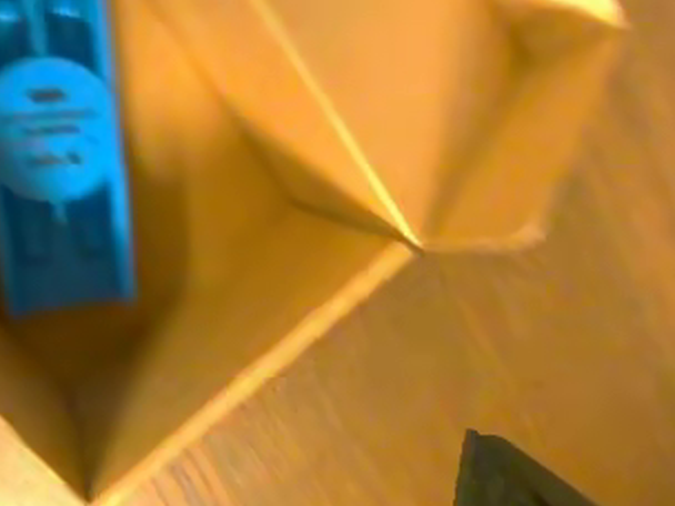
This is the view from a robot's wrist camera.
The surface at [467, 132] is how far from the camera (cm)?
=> 27.6
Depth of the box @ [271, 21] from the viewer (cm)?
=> 21.0
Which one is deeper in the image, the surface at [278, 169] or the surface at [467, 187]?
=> surface at [278, 169]
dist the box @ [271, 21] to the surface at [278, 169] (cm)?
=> 10.6
